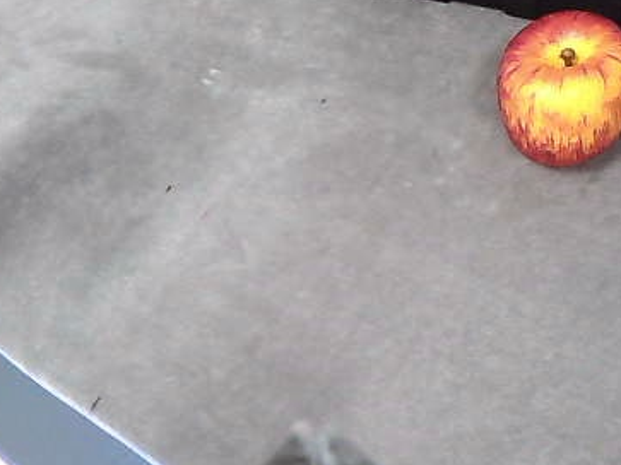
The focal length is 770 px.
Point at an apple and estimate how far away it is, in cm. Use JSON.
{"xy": [567, 81], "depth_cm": 37.7}
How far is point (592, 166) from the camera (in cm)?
42.3
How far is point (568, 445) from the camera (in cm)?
35.7
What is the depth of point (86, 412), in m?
0.463
